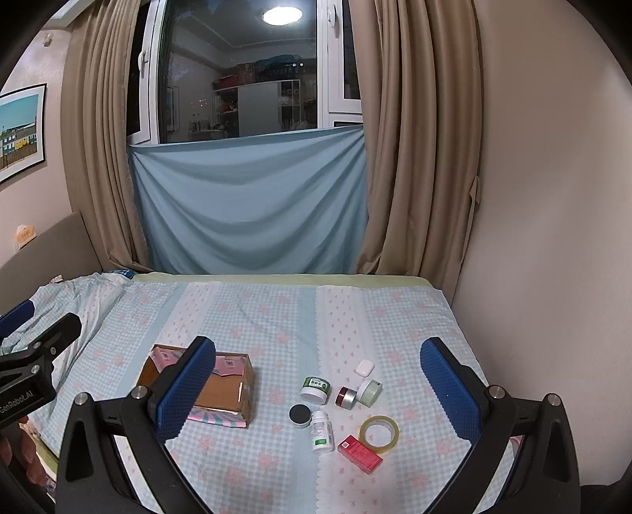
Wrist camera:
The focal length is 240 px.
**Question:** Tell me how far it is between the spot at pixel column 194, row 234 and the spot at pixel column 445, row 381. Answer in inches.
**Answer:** 47.5 in

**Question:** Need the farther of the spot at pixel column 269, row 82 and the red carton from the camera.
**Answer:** The spot at pixel column 269, row 82

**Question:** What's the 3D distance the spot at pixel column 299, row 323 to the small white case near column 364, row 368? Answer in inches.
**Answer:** 9.8 in

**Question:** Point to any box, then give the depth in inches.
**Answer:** column 221, row 390, 20.6 in

